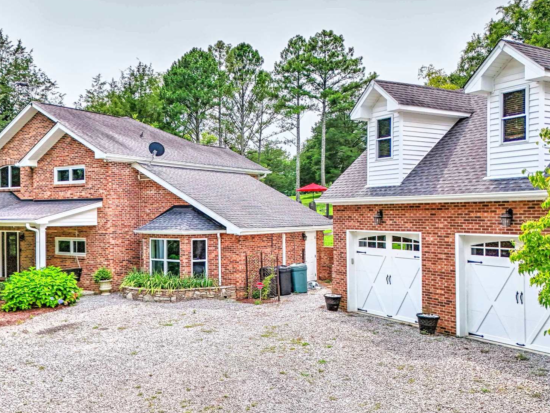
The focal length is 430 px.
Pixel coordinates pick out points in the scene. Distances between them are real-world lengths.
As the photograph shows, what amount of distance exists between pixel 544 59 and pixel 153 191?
12834 mm

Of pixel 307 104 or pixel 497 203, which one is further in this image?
pixel 307 104

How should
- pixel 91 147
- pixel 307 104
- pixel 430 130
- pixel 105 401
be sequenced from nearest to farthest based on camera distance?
pixel 105 401 → pixel 430 130 → pixel 91 147 → pixel 307 104

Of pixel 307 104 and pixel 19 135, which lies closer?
pixel 19 135

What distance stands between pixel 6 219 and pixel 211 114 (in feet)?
100

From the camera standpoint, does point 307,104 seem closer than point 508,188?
No

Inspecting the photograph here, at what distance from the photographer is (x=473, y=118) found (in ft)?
40.3

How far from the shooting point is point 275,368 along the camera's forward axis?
8066 millimetres

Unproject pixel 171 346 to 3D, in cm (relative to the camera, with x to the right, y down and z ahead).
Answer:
(-227, 306, 925)

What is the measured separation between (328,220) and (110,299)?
9838mm

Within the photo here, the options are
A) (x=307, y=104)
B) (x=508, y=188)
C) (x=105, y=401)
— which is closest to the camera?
(x=105, y=401)

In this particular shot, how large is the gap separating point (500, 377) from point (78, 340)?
28.0 ft

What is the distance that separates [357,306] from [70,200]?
1164 centimetres

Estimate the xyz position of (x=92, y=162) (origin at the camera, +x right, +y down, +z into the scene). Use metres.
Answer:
(-7.04, -1.70, 16.22)

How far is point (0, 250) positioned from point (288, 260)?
42.0 ft

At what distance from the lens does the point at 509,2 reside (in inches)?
1130

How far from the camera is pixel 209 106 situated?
135 ft

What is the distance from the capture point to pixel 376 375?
7.78 metres

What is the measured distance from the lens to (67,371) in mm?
7719

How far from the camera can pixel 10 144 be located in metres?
18.8

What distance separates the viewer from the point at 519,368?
8105mm

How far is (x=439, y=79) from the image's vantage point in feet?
103

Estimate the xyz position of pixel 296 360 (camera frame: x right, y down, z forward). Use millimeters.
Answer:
(407, 3025, 8534)
